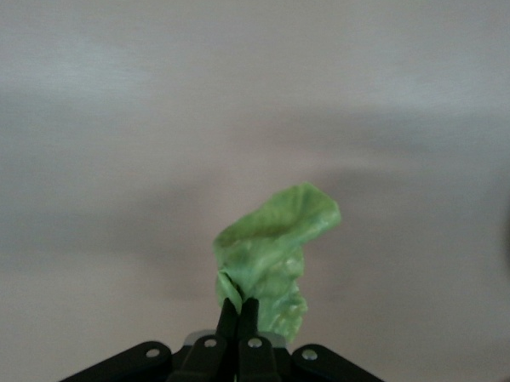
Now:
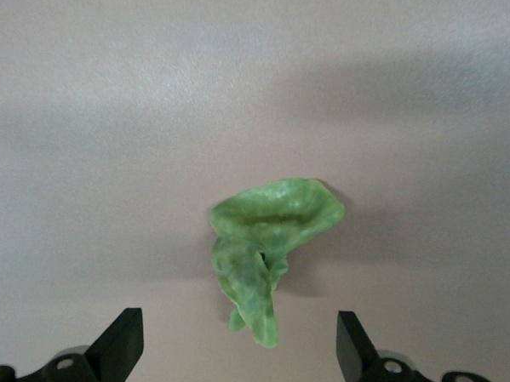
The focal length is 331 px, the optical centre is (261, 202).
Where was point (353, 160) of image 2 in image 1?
[112, 167]
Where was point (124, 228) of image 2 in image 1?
out of view
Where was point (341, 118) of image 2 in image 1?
[103, 135]
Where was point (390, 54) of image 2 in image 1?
[138, 95]
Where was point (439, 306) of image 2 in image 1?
[181, 288]
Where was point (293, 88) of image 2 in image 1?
[65, 105]
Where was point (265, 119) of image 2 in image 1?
[42, 125]
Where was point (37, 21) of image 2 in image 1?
out of view
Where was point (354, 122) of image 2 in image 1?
[113, 139]
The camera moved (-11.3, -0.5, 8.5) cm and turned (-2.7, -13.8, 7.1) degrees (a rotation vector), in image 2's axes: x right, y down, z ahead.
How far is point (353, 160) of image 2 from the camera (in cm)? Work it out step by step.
Same point in image 1: (112, 167)
Lens distortion: small
Corrected for the turn = (112, 167) rotated by (2.7, 13.8, -7.1) degrees = (196, 167)
Shift in x = 196 - 353 = -157 px
Pixels from centre = 196 - 261 = -65 px
Depth = (focal length * move right - pixels from centre * move ahead) / shift = (331 * (-11.3) - (-65) * 8.5) / (-157) = (-3740.3 - (-552.5)) / (-157) = -3187.8 / (-157) = 20.3 cm
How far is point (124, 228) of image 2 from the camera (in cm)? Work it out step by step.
Same point in image 1: out of view, so can't triangulate
Estimated depth: about 23.4 cm
